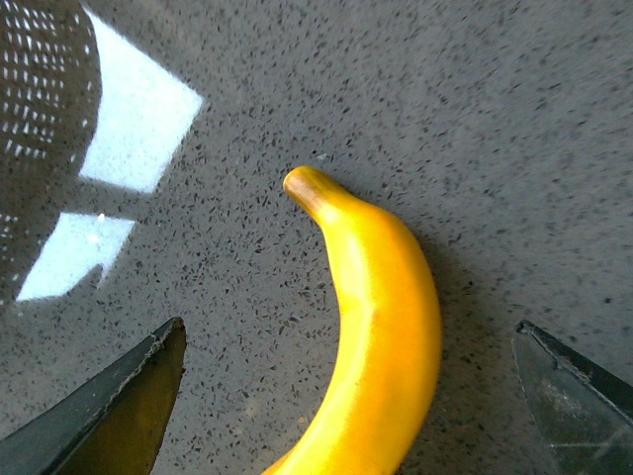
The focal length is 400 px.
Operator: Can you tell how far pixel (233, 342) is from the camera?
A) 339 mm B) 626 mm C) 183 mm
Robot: C)
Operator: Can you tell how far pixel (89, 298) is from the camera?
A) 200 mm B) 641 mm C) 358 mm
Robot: A)
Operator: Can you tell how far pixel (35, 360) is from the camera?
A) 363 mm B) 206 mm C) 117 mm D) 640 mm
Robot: B)
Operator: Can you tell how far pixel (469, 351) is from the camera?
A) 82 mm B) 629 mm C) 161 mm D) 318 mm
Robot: C)
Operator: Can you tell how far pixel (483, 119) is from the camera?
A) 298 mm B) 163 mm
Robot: B)
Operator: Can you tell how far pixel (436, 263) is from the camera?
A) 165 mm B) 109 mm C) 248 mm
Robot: A)
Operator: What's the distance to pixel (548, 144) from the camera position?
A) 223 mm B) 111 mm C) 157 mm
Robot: C)
